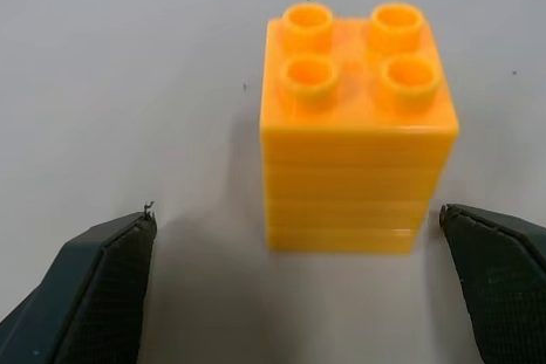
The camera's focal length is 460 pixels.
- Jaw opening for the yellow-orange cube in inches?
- around 1.2 inches
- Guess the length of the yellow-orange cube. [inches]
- around 1.8 inches
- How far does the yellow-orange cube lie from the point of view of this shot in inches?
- around 2.9 inches
